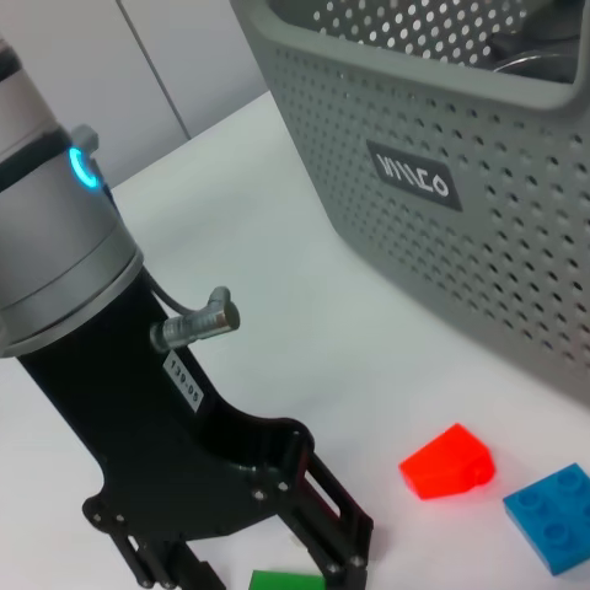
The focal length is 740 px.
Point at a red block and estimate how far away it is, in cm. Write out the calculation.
Position in the image: (445, 461)
Opposite edges: (414, 493), (485, 444)
Apparent size = √((485 - 414)² + (493 - 444)²) = 86 px
True size ≈ 3.4 cm
Distance from the camera = focal length × true size / apparent size = 740 × 3.4 / 86 = 29.3 cm
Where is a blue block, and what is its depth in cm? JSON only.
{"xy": [559, 518], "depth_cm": 26.6}
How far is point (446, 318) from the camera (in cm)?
35.7
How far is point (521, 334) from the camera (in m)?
0.300
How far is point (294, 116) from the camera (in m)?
0.380
